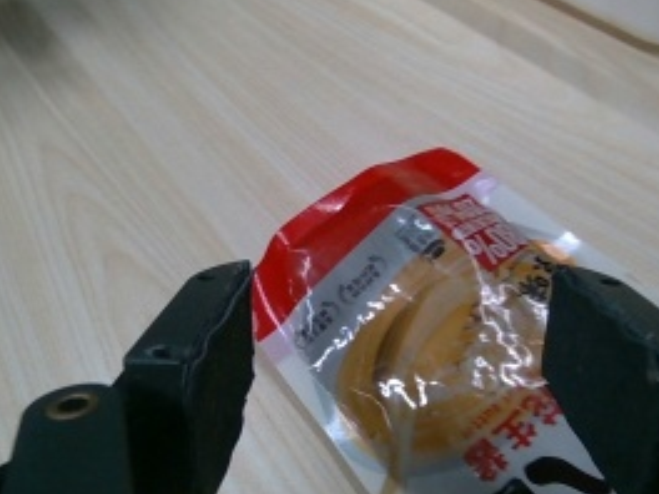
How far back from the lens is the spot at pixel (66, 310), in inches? 7.9in.
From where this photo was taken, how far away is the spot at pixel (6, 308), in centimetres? 20.8cm.
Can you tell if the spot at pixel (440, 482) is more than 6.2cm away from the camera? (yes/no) Yes.
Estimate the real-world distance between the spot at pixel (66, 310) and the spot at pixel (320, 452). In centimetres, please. 11.1cm.
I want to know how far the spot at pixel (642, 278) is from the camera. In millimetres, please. 153mm.
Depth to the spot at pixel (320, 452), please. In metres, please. 0.150m.
